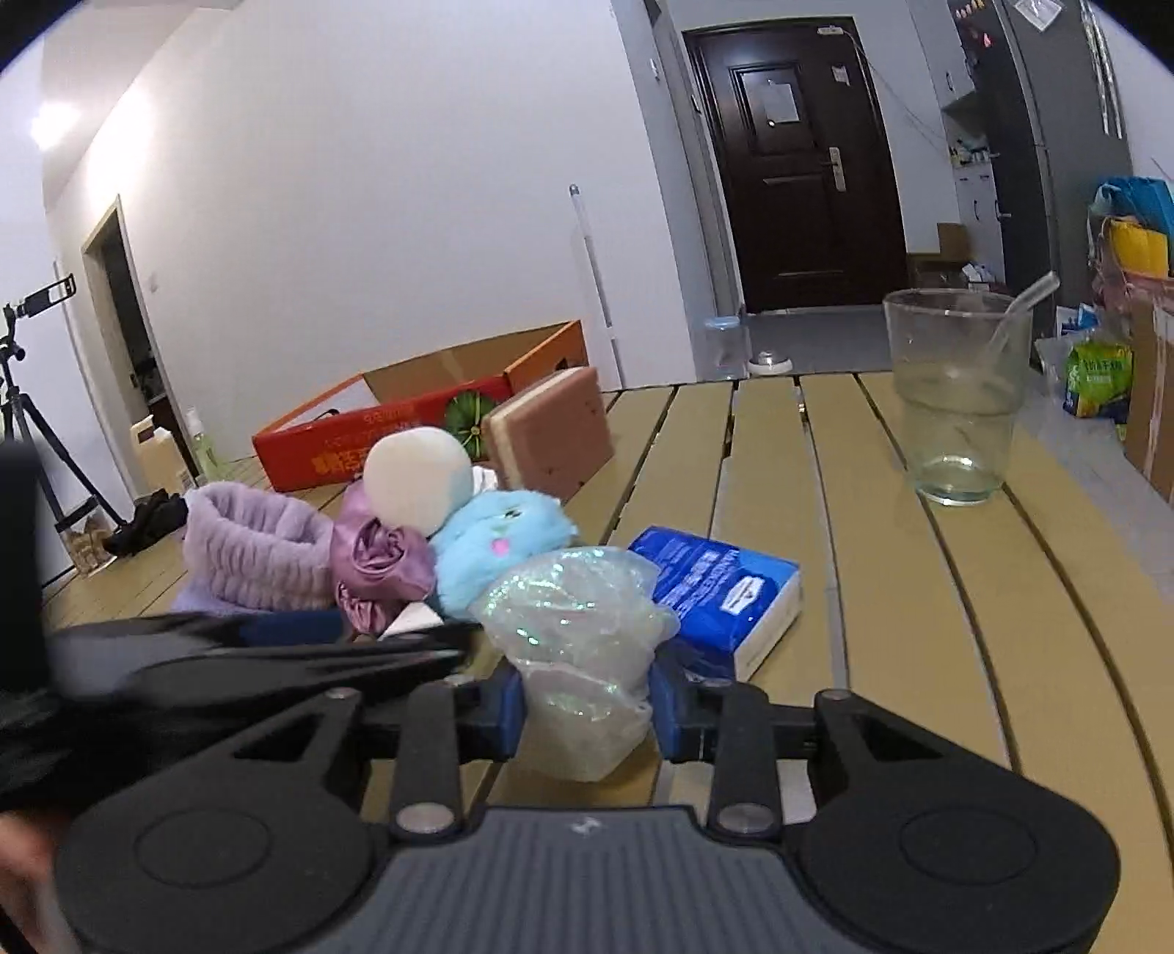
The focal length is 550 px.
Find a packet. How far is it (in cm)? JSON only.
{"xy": [720, 588], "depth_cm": 20.2}
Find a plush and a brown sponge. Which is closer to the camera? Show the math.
Plush: pixel (500, 544), depth ≈ 25.3 cm
Brown sponge: pixel (551, 434), depth ≈ 33.9 cm
Depths: 25.3 < 33.9
Closer: plush
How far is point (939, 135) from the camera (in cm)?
233.5
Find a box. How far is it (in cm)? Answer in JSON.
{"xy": [328, 445], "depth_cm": 49.3}
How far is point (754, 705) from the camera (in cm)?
8.8
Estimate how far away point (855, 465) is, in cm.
31.3
